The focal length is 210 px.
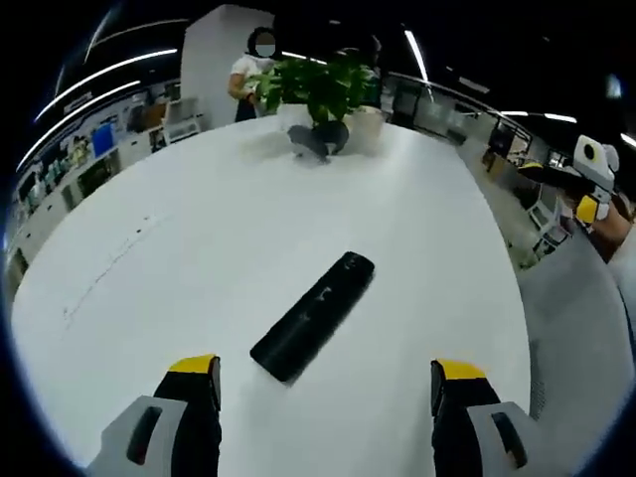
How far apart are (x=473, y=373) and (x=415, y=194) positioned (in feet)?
1.27

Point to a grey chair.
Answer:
(586, 328)

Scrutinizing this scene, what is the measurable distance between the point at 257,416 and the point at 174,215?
1.031 feet

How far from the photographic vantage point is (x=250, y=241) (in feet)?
0.81

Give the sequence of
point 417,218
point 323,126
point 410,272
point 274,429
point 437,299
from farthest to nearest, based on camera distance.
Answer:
1. point 323,126
2. point 417,218
3. point 410,272
4. point 437,299
5. point 274,429

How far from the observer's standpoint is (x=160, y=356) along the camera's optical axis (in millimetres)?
131

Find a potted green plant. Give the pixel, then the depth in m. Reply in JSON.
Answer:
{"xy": [316, 85], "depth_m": 0.394}

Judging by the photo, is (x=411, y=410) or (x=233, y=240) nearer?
(x=411, y=410)

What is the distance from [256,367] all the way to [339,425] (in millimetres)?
81

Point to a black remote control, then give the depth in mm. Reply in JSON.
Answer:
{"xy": [314, 316], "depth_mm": 172}

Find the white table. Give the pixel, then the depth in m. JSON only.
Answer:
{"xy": [199, 248], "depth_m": 0.229}

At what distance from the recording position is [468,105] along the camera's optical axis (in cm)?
333.7

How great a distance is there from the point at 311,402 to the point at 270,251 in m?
0.17

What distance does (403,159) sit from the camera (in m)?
0.57

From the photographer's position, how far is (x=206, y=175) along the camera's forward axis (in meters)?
0.38

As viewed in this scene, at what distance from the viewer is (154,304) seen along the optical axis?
16.5 cm

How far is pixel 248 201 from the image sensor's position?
31.2 cm

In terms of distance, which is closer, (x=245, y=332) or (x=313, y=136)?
(x=245, y=332)

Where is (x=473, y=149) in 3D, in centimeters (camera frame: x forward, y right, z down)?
(81.5, 76.9, -56.6)

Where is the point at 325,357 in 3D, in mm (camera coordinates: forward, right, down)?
(162, -3, 84)

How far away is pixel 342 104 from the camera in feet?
1.43
